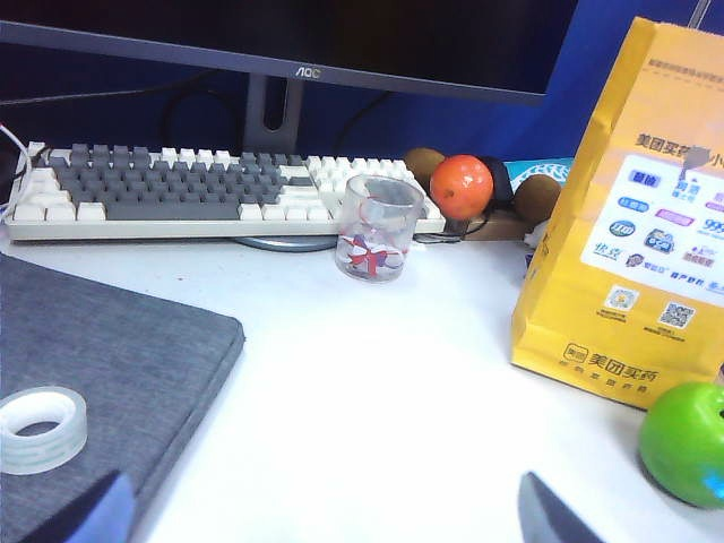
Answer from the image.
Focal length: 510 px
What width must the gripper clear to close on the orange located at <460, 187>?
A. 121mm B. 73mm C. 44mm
B
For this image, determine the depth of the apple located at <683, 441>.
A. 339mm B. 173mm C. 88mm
A
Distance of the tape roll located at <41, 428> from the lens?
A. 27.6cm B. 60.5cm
A
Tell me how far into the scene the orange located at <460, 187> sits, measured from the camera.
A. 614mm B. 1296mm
A
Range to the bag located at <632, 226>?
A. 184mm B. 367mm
B
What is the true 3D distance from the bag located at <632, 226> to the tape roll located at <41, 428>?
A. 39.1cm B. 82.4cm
A
